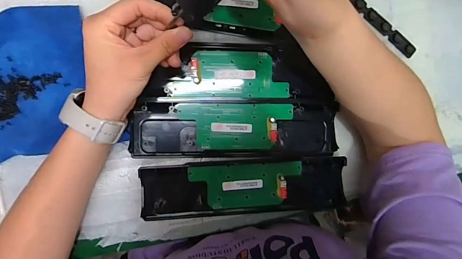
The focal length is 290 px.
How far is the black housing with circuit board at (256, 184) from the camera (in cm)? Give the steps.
Edge pixels: (142, 193), (341, 180)
Actual size ~ 24.2 cm
Size in the image = sqrt((341 - 142)**2 + (193 - 180)**2) = 199 px
Distance = focal length * actual size / size in the image = 290 * 24.2 / 199 = 35.3 cm
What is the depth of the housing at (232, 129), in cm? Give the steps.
Edge pixels: (130, 128), (334, 128)
Actual size ~ 24.6 cm
Size in the image = 334 - 130 = 204 px
Distance = focal length * actual size / size in the image = 290 * 24.6 / 204 = 35.0 cm
